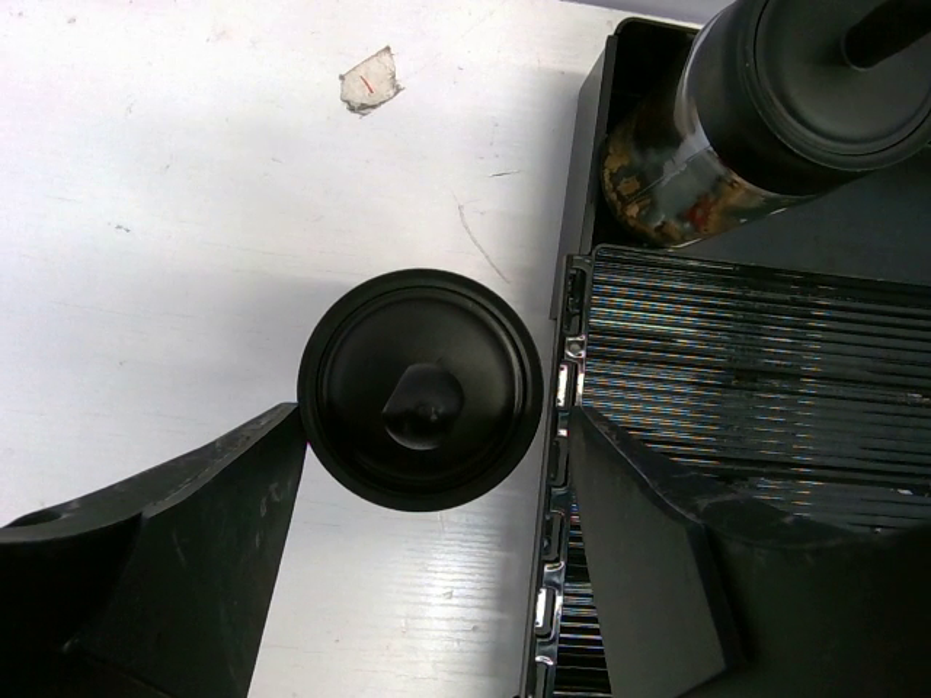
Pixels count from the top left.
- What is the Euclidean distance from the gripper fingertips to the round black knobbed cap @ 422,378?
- 1.9 cm from the fingertips.
